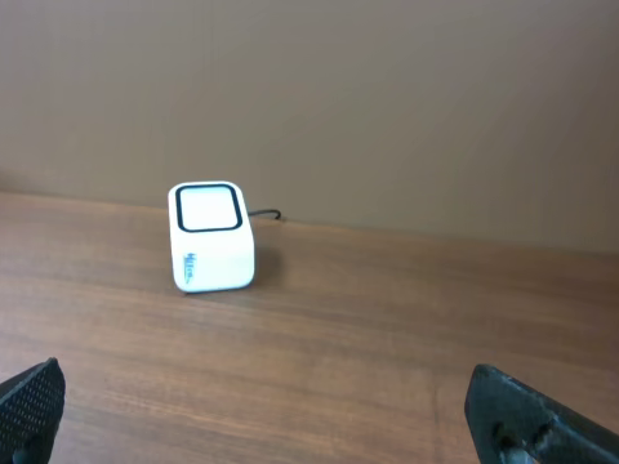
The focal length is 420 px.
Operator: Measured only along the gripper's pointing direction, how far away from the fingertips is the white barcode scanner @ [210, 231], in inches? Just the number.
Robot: 13.9
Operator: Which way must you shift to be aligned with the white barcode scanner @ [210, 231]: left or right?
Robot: left
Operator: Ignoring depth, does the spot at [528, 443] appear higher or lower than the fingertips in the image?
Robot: lower
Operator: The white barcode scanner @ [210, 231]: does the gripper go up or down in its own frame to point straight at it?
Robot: down
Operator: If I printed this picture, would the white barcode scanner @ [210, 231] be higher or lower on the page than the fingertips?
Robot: higher
